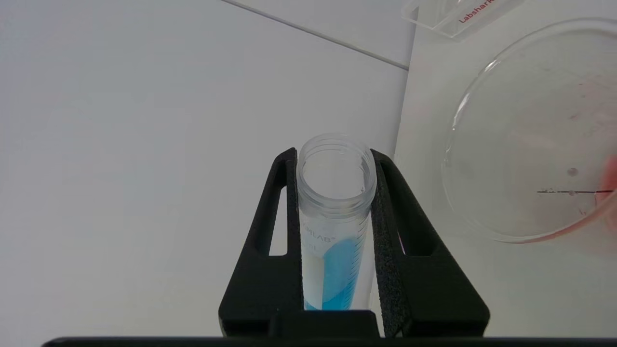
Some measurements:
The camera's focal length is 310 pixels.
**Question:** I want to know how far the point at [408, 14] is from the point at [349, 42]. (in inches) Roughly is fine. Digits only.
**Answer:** 4

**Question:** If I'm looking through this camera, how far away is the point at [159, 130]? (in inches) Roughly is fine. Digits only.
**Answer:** 13

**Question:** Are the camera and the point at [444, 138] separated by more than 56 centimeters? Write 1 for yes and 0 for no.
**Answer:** 0

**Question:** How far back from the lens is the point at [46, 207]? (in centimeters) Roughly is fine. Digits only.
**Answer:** 29

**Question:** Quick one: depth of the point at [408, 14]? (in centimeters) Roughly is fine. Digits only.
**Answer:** 42

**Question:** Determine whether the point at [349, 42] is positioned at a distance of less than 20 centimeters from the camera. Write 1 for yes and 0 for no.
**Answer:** 0

